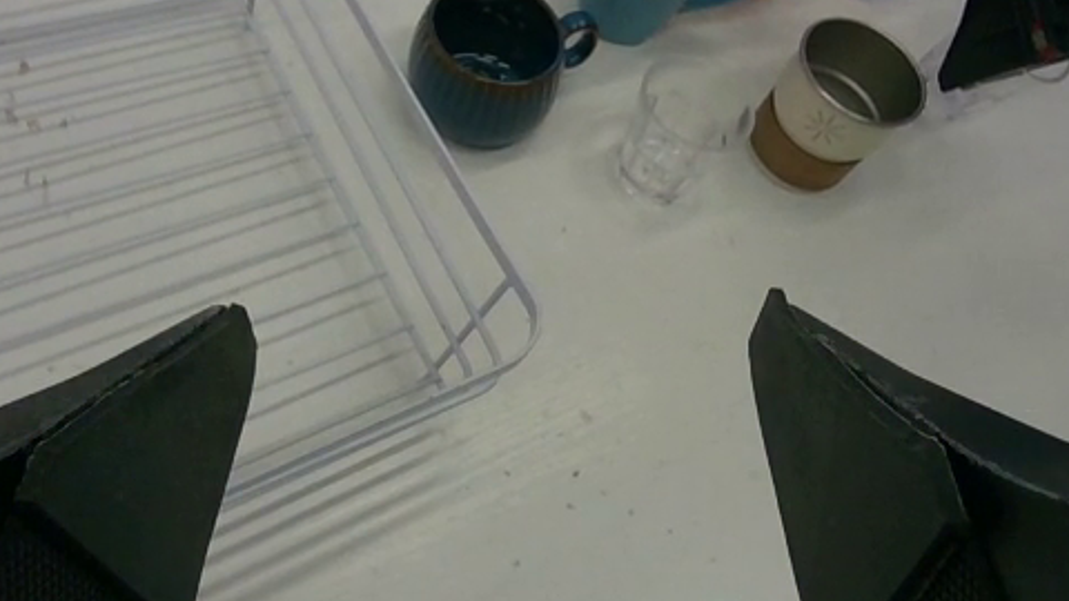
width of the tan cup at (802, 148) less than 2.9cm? No
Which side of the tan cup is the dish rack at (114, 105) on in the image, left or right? Left
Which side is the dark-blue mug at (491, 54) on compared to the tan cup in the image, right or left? Left
